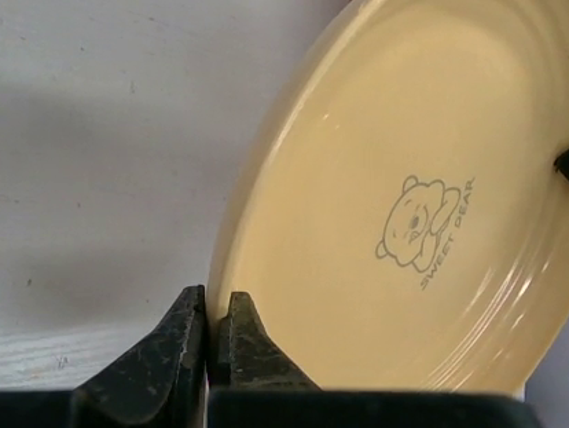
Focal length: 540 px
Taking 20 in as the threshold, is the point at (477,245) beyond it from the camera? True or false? false
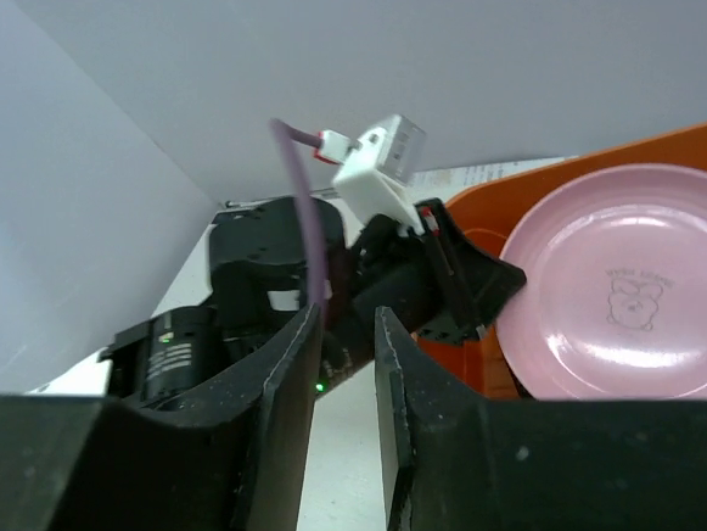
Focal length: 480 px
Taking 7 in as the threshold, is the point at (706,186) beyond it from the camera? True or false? true
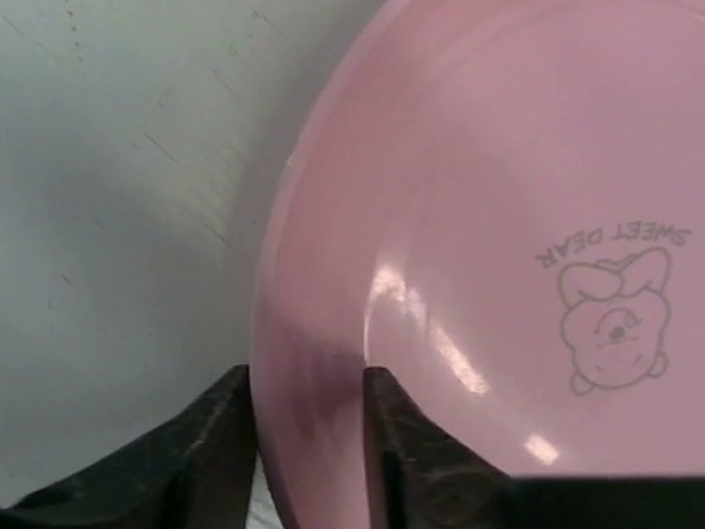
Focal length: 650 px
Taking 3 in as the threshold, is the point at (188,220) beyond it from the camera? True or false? true
